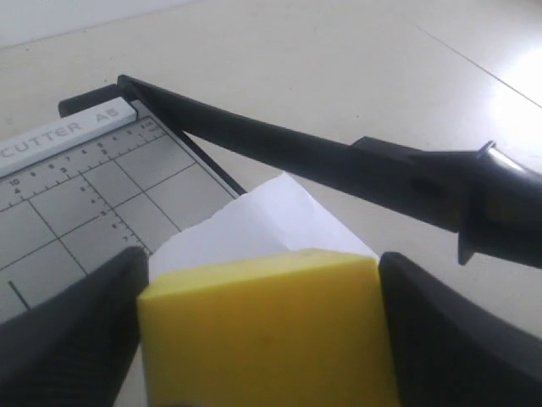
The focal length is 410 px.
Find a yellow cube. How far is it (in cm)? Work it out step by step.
Position in the image: (284, 330)
Edge pixels: (141, 328), (386, 328)
Size in pixels = 386 − 141 = 245 px
Actual size ≈ 5.8 cm
Distance = focal length × actual size / size in pixels = 410 × 5.8 / 245 = 9.7 cm
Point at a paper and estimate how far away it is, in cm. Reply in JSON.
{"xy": [277, 218], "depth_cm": 24.6}
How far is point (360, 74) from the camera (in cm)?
43.2
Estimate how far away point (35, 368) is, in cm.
6.1
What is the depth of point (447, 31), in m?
0.535
